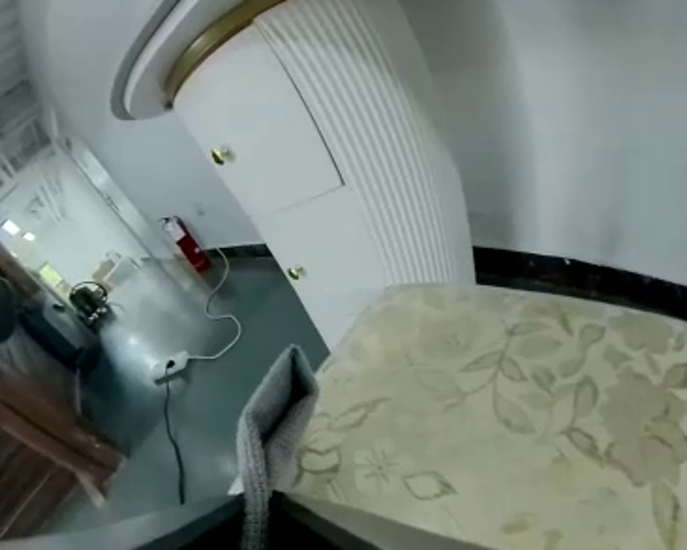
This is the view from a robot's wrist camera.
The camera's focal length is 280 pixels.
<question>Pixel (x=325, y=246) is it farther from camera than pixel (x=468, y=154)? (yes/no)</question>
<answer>No</answer>
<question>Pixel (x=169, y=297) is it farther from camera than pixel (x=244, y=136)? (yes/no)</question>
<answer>Yes</answer>
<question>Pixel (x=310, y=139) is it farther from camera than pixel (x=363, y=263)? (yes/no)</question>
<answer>No</answer>
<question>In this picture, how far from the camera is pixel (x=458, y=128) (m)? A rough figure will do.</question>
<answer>0.69</answer>
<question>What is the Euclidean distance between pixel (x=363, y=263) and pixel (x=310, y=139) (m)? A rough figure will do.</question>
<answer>0.20</answer>
